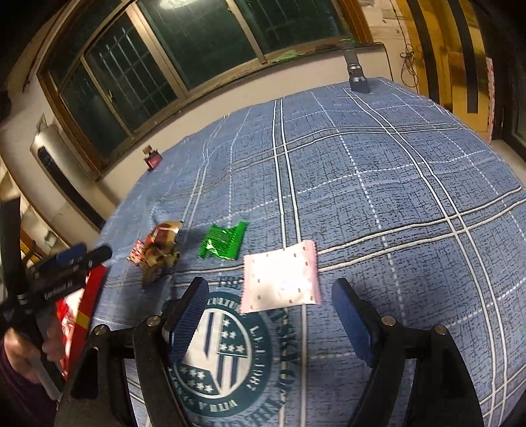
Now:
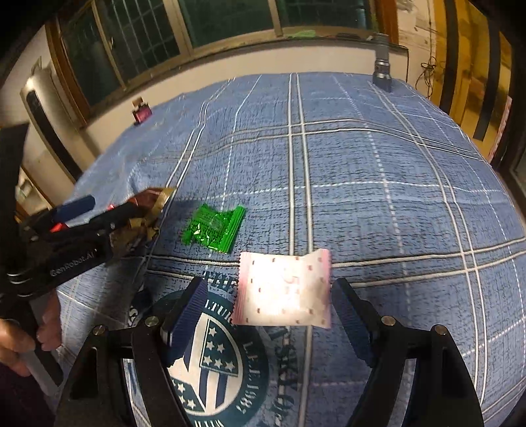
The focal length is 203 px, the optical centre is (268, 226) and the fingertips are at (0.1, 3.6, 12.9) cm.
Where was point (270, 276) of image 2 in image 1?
[266, 269]
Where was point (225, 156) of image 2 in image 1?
[227, 185]
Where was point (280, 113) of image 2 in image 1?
[267, 139]
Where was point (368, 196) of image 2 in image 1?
[344, 189]
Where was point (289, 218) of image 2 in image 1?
[281, 223]
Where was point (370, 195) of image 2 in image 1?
[346, 187]
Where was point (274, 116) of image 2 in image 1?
[262, 142]
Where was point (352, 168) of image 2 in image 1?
[328, 169]
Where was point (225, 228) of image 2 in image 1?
[231, 240]
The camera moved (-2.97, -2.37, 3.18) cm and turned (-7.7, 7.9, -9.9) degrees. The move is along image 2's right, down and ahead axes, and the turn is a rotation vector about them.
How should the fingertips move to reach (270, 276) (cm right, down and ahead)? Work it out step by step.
Match in image 1: (266, 269)
Lens distortion: small
With the camera's turn undone = (266, 269) rotated by (7.7, -7.9, 9.9) degrees = (233, 238)
Parallax in y = 238 - 276 = -38 px
Pixels from centre = 238 - 226 = 12 px
Depth = (focal length * move down - pixels from centre * move ahead) / parallax = (203 * (-2.37) - 12 * 3.18) / (-38) = (-481.11 - 38.16) / (-38) = -519.27 / (-38) = 13.7 cm
Right of the camera = (x - centre x) * depth / focal length = (270 - 268) * 13.7 / 203 = 0.1 cm
Down from the camera = (y - centre y) * depth / focal length = (276 - 226) * 13.7 / 203 = 3.4 cm
Offset = (right, down, depth) - fingertips = (0.1, 3.4, 13.7) - (0.1, 3.6, 12.9) = (0.0, -0.2, 0.8) cm
Is that point where the fingertips would close? maybe
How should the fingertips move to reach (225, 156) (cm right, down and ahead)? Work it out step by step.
Match in image 1: (227, 185)
Lens distortion: too large to triangulate
Depth by eye ≈ 22.3 cm
Right of the camera ≈ -5.0 cm
Down from the camera ≈ -8.2 cm
Offset = (right, down, depth) - fingertips = (-5.0, -8.2, 22.3) - (0.1, 3.6, 12.9) = (-5.1, -11.8, 9.4) cm
Is that point where the fingertips would close? no
